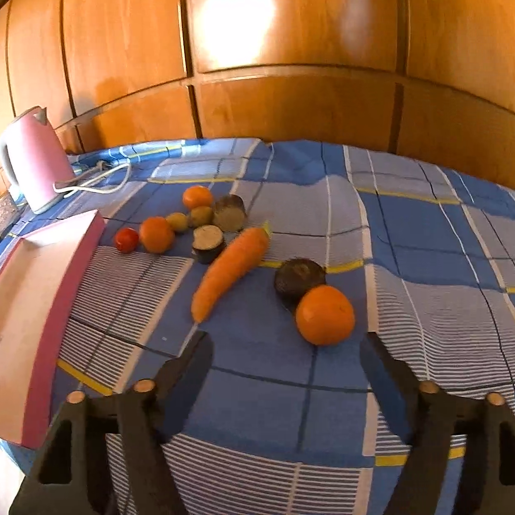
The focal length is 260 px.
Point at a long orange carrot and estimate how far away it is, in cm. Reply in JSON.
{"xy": [246, 252], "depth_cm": 21.4}
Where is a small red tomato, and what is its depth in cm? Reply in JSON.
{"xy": [126, 239], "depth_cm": 24.3}
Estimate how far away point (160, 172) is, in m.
0.386
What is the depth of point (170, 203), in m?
0.322
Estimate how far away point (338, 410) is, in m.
0.136
